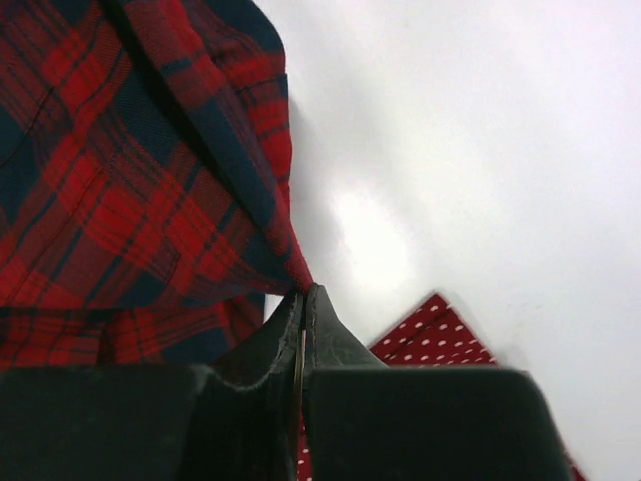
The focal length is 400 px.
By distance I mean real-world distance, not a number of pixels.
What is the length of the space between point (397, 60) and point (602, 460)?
40.0 centimetres

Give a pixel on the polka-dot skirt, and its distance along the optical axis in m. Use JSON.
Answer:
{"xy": [436, 336], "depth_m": 0.314}

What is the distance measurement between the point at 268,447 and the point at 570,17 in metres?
0.357

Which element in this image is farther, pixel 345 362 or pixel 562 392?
pixel 562 392

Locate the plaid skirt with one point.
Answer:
[131,170]

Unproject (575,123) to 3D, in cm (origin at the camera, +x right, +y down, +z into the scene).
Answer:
(19.6, -9.3, 30.4)

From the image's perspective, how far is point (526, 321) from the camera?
0.332m

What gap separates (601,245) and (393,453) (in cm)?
37.2

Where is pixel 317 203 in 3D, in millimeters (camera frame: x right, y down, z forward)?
(-3, -30, 302)

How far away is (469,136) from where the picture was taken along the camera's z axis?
11.79 inches

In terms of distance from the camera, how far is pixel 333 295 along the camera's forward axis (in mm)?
316

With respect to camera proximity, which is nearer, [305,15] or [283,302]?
[283,302]

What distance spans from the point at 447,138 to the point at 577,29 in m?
0.124

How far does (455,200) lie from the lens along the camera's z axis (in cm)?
30.9

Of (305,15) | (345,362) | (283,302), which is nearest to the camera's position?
(345,362)

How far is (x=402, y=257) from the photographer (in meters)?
0.314

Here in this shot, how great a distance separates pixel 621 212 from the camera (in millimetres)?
321

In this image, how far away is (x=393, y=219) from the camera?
30.8 centimetres

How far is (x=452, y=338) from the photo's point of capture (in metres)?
0.314
